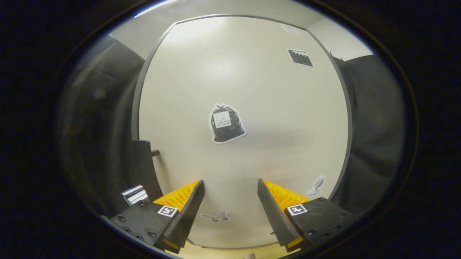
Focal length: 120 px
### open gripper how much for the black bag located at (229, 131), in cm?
3

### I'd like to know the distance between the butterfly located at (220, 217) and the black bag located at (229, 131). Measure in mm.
155

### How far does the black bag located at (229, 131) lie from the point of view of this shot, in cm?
14

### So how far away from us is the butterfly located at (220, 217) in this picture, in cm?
14

